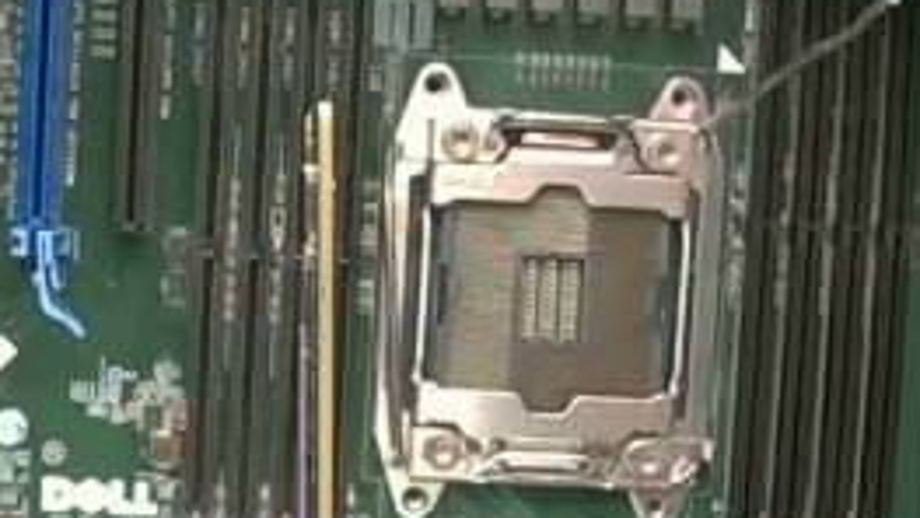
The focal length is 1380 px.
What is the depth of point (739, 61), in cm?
31.4
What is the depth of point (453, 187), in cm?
30.9
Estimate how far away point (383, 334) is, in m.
0.313
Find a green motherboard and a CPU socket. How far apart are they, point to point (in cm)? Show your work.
Green motherboard: at (110, 397), depth: about 31.5 cm
CPU socket: at (554, 239), depth: about 31.2 cm
Difference across the image: about 10.7 cm
Depth difference = 31.5 - 31.2 = 0.3 cm
Distance = sqrt(difference across the image^2 + depth difference^2) = sqrt(10.7^2 + 0.3^2) = 10.7 cm
